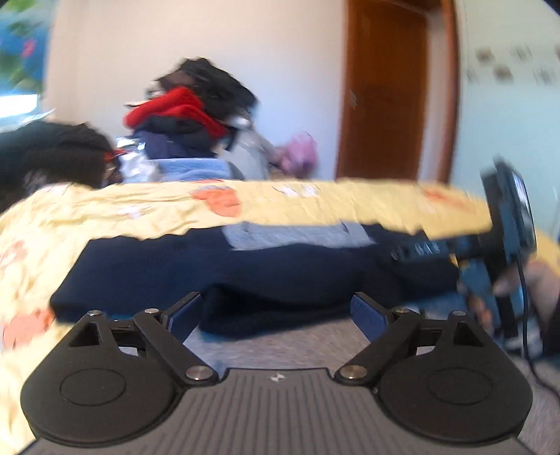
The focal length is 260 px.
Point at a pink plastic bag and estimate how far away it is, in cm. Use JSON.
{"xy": [298, 157], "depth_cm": 196.5}
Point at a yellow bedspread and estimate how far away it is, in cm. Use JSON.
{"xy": [51, 226], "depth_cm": 31.8}
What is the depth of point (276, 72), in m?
1.968
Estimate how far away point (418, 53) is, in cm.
184.4
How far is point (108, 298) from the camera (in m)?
0.204
